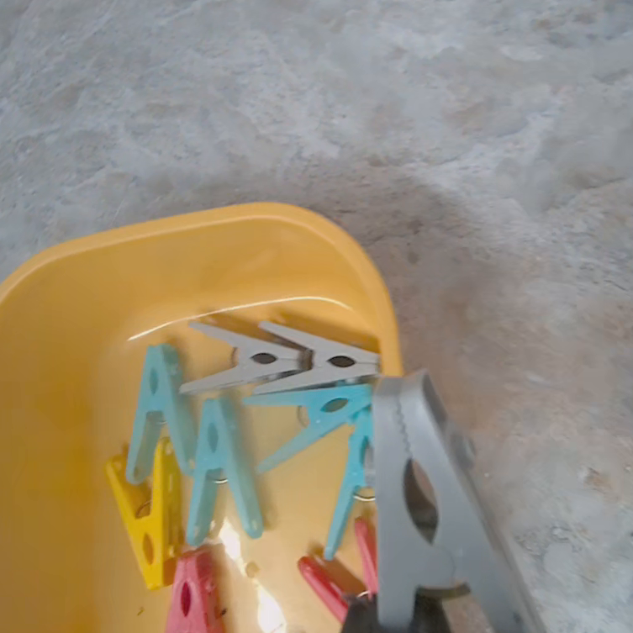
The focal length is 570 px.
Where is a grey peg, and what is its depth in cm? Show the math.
Pixel: (451, 556)
Edge pixels: (377, 597), (503, 544)
Span in pixels = √((503 − 377)² + (597 − 544)²) = 137 px
Actual span ≈ 2.1 cm
Depth = focal length × actual span / span in pixels = 570 × 2.1 / 137 = 8.7 cm
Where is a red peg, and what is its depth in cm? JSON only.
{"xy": [193, 612], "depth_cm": 22.3}
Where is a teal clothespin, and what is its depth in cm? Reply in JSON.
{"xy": [160, 405], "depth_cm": 24.1}
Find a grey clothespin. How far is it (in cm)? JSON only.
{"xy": [266, 360], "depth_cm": 23.7}
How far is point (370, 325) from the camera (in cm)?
24.0
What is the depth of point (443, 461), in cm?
8.4
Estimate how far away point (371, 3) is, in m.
0.276
